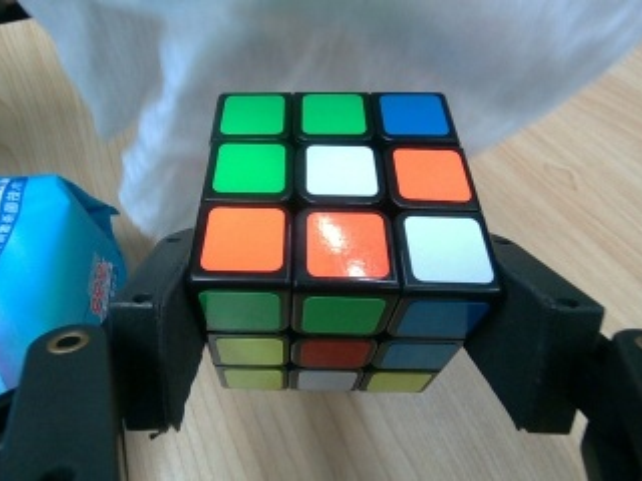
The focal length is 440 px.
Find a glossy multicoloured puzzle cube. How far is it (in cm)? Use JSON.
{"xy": [344, 285], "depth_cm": 6.6}
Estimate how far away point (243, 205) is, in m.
0.074
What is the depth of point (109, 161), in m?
0.247
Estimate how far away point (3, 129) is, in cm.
26.6
